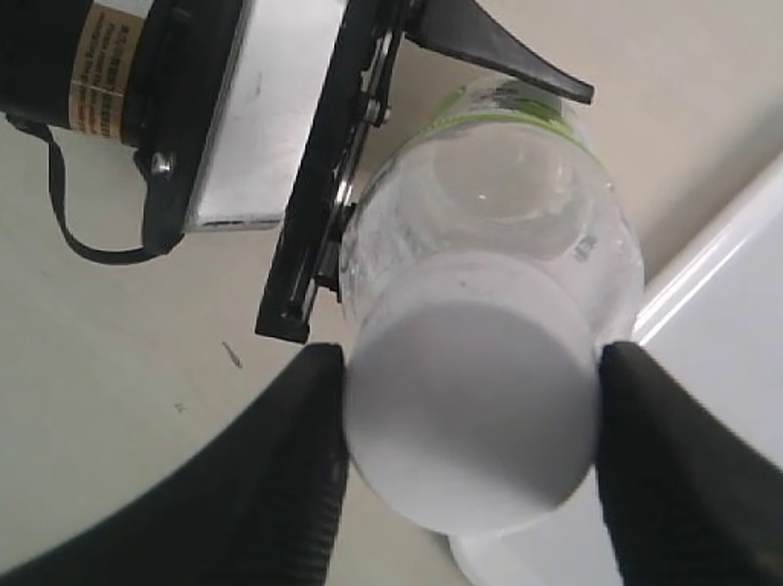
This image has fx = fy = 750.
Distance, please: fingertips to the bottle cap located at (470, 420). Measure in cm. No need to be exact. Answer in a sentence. Right now, the bottle cap located at (470, 420) is 2 cm from the gripper tips.
